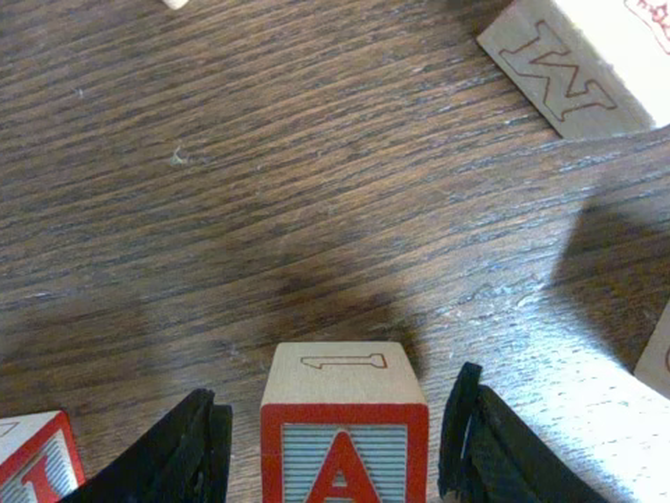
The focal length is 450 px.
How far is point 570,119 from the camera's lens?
9.4cm

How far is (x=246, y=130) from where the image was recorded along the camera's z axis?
107 mm

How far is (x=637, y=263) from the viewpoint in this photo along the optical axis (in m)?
0.110

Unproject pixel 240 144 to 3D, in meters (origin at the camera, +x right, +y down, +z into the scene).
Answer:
(-0.023, -0.026, 0.107)

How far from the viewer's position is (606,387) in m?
0.114

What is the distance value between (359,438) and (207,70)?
0.086 metres

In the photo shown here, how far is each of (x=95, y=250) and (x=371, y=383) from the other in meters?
0.075

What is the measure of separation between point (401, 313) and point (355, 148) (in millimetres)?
41

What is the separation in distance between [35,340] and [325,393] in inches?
3.17

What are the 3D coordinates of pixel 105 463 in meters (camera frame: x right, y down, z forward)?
(-0.061, 0.056, 0.116)

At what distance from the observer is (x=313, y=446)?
0.081m

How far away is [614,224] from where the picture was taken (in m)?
0.109

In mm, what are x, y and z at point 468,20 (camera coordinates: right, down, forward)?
(30, -52, 103)

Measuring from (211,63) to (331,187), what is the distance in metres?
0.040

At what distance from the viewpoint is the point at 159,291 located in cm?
11.2

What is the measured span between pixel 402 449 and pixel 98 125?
0.323 ft

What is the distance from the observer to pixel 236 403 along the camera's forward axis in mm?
115

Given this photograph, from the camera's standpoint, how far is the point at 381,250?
0.110 m
